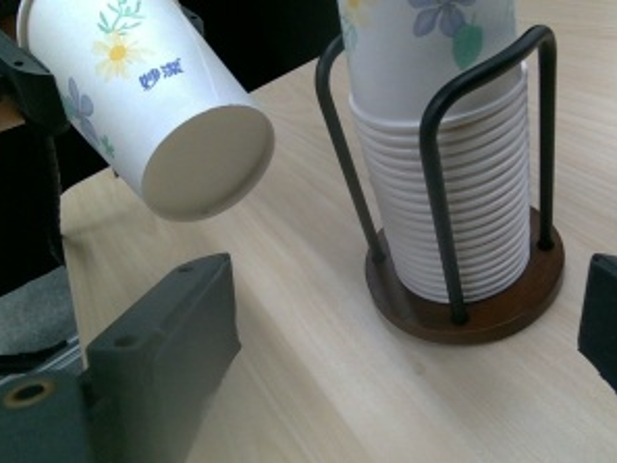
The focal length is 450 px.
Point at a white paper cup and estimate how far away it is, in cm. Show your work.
Location: (161, 109)
Endpoints: (85, 137), (204, 42)
Span in pixels = sqrt((204 - 85)^2 + (137 - 42)^2) = 152 px
Physical span ≈ 5.3 cm
Depth = focal length * physical span / span in pixels = 450 * 5.3 / 152 = 15.7 cm
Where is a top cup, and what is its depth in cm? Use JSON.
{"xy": [418, 40], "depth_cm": 14.4}
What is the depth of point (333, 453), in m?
0.20
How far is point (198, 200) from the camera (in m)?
0.17
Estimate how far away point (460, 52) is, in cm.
14.7
